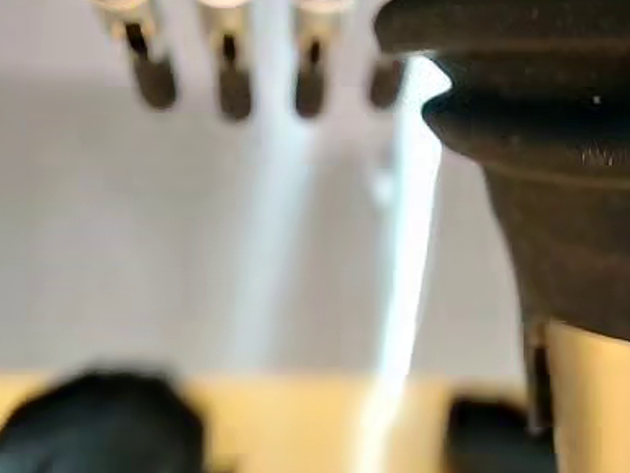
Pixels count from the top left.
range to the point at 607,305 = 7.2 cm
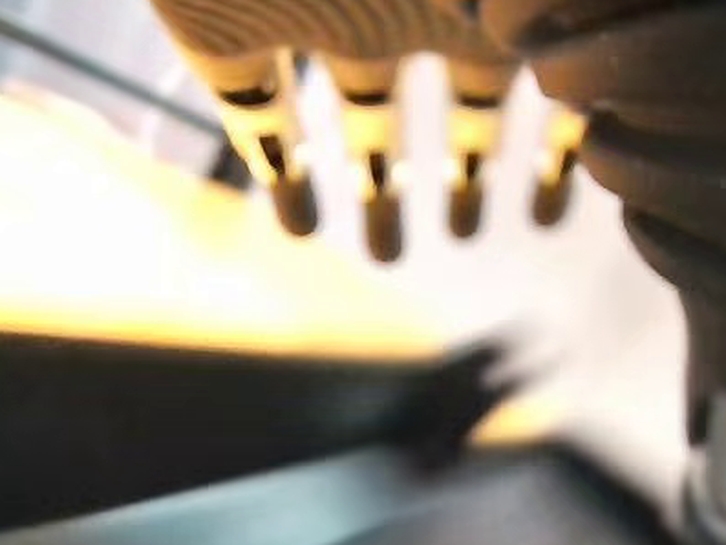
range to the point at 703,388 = 13.4 cm
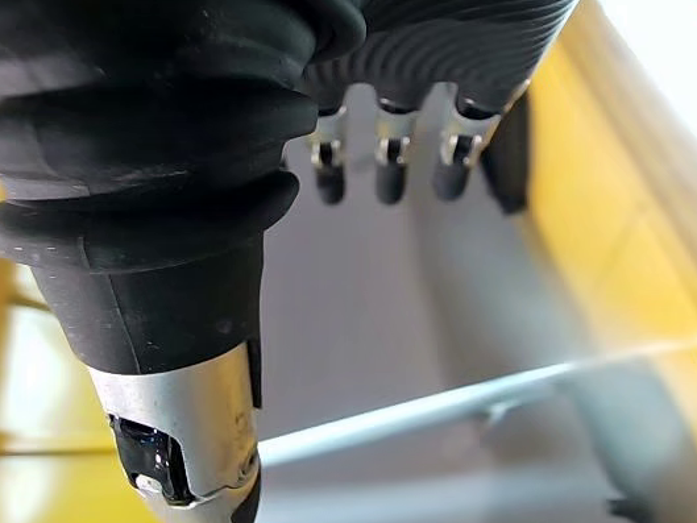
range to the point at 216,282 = 6.0 cm
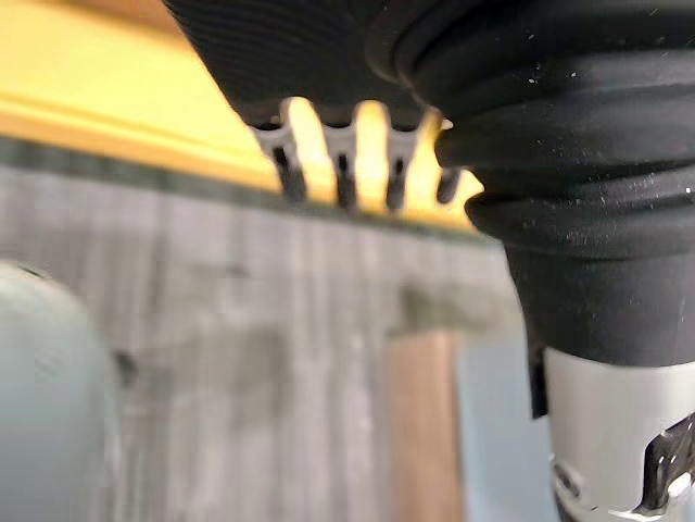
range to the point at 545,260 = 6.4 cm
